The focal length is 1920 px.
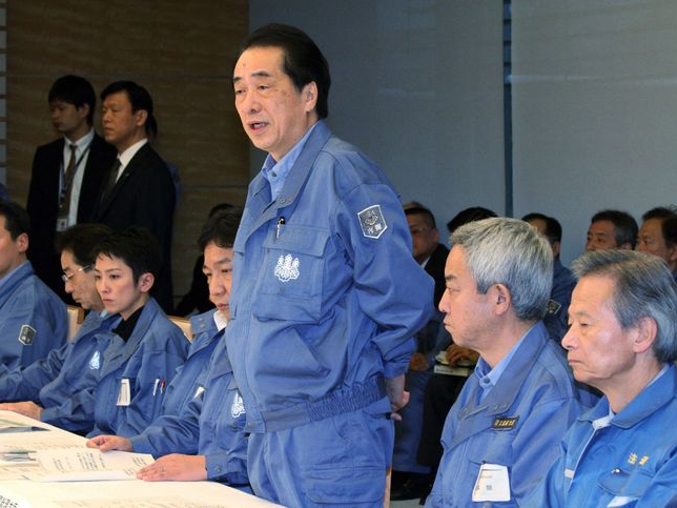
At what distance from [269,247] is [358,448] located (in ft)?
1.48

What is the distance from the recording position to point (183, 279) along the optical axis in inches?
504

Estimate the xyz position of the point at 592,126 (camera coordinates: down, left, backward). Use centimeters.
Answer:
(-58, -115, -869)

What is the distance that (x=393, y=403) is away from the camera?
4076mm

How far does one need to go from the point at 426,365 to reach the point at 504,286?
4621 millimetres

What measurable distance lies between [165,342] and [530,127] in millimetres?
3795

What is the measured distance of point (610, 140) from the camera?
8.54 meters

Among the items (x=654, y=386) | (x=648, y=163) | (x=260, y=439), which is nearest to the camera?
(x=654, y=386)

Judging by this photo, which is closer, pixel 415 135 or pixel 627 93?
pixel 627 93

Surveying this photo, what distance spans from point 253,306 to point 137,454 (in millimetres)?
864

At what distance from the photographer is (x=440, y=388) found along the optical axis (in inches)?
321

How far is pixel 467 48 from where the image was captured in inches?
387

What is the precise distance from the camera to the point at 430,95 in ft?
33.8

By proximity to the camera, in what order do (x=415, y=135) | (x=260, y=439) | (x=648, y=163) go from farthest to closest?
(x=415, y=135), (x=648, y=163), (x=260, y=439)

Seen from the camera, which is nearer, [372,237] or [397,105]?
[372,237]

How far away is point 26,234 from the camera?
304 inches

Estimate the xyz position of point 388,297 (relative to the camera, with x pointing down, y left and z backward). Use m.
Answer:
(0.09, -0.10, -3.80)

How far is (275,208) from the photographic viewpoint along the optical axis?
3.91 meters

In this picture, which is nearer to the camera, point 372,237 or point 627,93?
point 372,237

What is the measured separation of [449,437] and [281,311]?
17.8 inches

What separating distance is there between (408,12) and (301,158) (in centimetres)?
679

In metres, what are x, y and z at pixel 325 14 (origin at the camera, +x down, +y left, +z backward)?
(-1.47, 0.08, -11.78)

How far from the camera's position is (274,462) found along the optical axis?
12.4 ft
